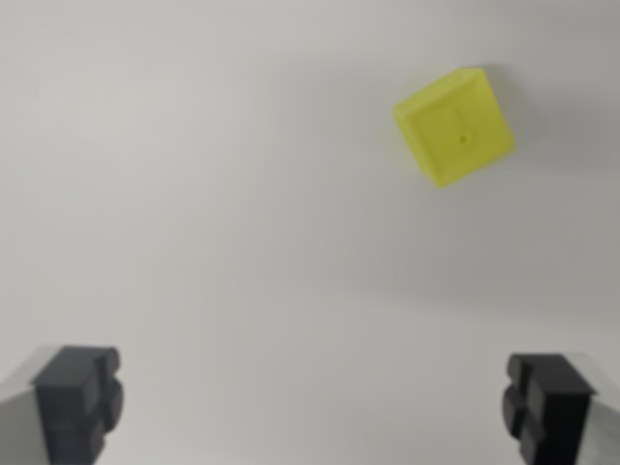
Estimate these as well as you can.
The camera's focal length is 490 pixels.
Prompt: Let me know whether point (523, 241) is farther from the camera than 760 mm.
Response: no

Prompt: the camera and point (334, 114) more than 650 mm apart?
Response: no

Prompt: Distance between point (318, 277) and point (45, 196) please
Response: 216 mm

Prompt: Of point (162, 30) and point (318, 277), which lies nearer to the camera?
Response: point (162, 30)

